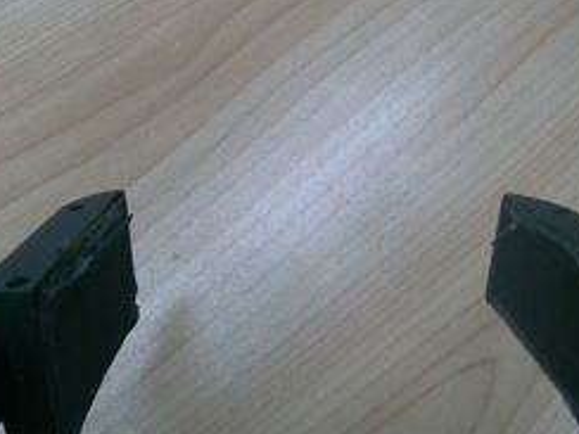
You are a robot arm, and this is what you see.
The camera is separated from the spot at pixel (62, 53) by 0.159 metres.
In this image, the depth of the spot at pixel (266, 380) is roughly 0.129 metres.
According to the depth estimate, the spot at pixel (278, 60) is 0.163 metres from the camera.
